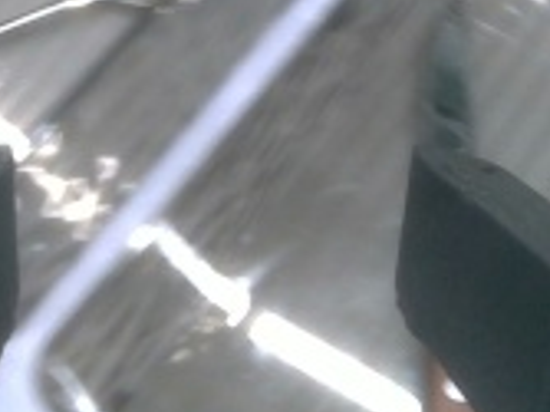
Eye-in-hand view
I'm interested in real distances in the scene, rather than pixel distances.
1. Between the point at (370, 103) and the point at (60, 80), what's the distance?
about 11.5 cm
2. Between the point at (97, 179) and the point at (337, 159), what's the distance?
about 8.6 cm
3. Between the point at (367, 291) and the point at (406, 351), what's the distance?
about 2.1 cm
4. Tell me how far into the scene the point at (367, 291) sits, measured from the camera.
about 23.8 cm
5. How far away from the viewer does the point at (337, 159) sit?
about 25.6 cm
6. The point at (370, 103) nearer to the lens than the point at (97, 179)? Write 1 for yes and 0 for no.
0
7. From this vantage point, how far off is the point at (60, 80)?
about 26.2 cm
